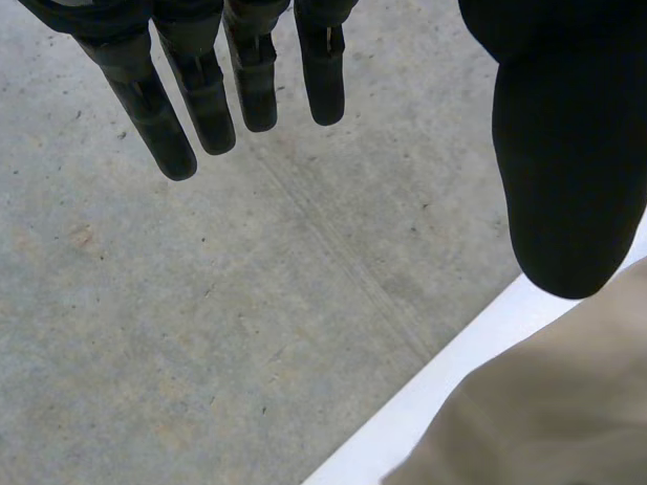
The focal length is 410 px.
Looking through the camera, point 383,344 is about fifty-five centimetres away.
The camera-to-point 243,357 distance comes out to fifty-two centimetres.
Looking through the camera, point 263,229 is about fifty-five centimetres away.
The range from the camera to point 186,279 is fifty-two centimetres.
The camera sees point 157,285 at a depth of fifty-one centimetres.
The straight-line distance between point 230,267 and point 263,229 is seven centimetres.
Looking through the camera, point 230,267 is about fifty-three centimetres away.
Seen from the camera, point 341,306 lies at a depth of fifty-five centimetres.
